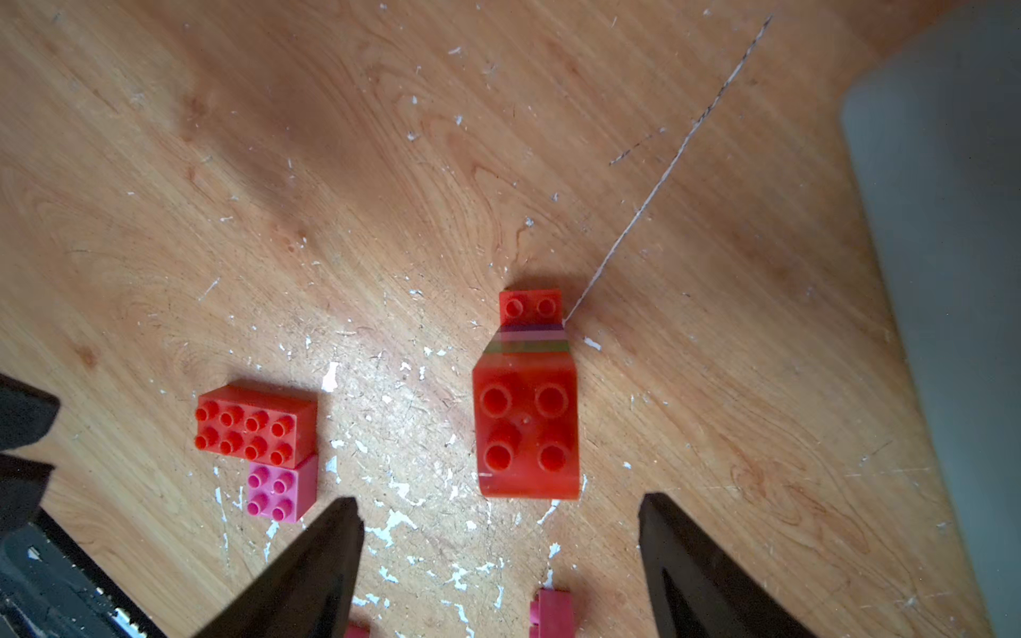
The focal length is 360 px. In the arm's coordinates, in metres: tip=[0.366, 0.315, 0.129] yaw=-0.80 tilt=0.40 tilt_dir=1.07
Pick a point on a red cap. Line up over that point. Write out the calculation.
Red cap: at (525, 431)
Where the gripper would land: (507, 487)
Gap right in the picture ≈ 0.005 m
Gap up in the picture ≈ 0.016 m
Picture right, in the arm's axes = (cos(yaw), sin(yaw)) = (cos(-0.80), sin(-0.80)) = (0.697, -0.717)
Picture up, in the arm's axes = (-sin(yaw), cos(yaw)) = (0.717, 0.697)
Move = gap right · picture right + gap up · picture up = 0.005 · (0.697, -0.717) + 0.016 · (0.717, 0.697) = (0.015, 0.008) m
Goal = tip + move = (0.366, 0.315) + (0.015, 0.008) = (0.381, 0.323) m
Distance to move = √(0.015² + 0.008²) = 0.017 m
Lined up before moving (within 0.02 m)? 0.017 < 0.02, so yes
